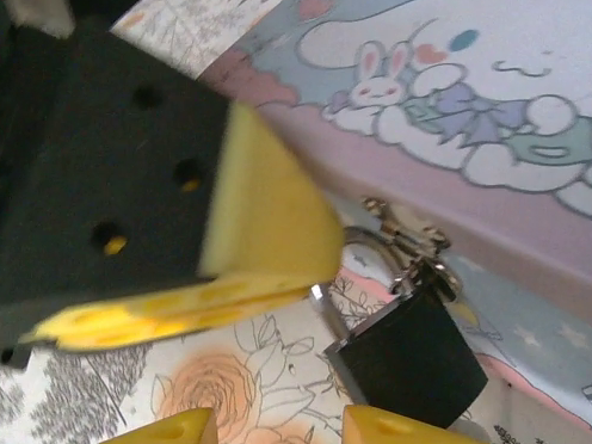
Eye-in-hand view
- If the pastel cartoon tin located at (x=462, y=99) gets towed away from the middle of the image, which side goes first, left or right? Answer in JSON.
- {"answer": "right"}
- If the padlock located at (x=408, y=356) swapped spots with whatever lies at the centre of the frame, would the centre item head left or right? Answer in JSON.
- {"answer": "right"}
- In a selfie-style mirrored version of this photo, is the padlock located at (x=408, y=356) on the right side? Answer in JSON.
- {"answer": "no"}
